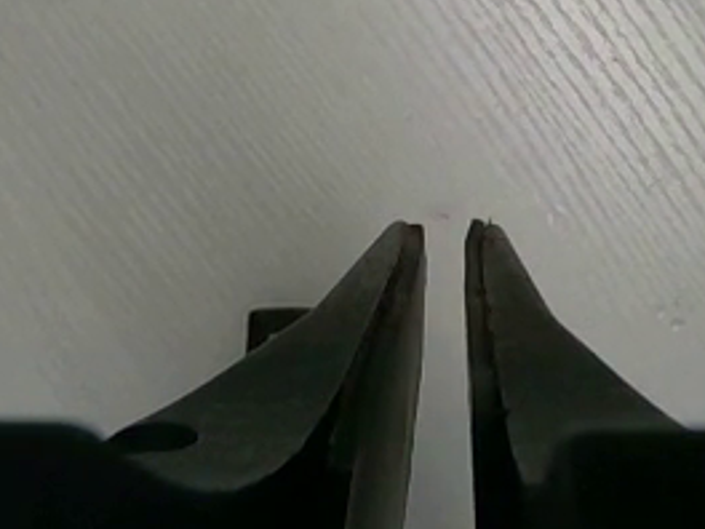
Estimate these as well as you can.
Let me know the depth of the spot at x=174, y=33. No need to be exact.
309 mm

Which sits further from the lens, the spot at x=337, y=450 or the spot at x=570, y=212?
the spot at x=570, y=212

How far off is the spot at x=62, y=260 from whoever took this picture? No need to be exact.
320 mm

Could you work out the distance between the spot at x=337, y=450 and the spot at x=570, y=212? No need to be exact.
228 mm

Determine the distance from the spot at x=174, y=33 to the spot at x=62, y=260. No need to be exact.
74 mm

What is the distance between the camera and the spot at x=228, y=76? No need to be exact.
308 mm

What is the distance between the camera and the spot at x=644, y=86? No need to be exact.
295 mm

